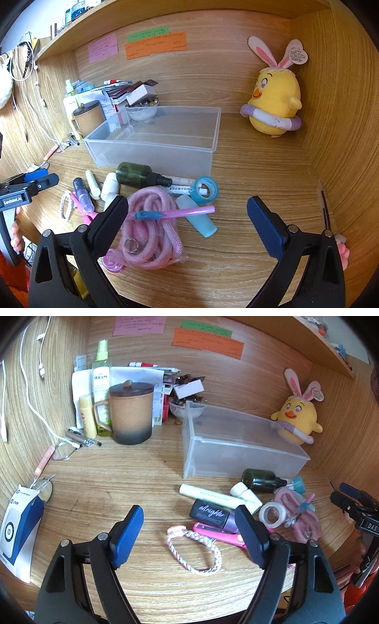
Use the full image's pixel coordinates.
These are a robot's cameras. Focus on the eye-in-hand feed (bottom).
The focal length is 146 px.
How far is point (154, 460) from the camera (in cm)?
25.6
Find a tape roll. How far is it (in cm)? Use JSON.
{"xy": [273, 513], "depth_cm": 20.3}
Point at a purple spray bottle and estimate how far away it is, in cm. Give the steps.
Position in the image: (210, 513)
Endpoints: (212, 527), (219, 505)
Apparent size = √((219 - 212)² + (527 - 505)²) = 23 px
Real size ≈ 2.7 cm
Depth = focal length × real size / apparent size = 146 × 2.7 / 23 = 17.1 cm
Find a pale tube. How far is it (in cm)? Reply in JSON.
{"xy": [205, 496], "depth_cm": 19.1}
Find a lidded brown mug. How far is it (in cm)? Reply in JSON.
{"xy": [131, 415], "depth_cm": 23.1}
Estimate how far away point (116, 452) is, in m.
0.26
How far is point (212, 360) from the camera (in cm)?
33.6
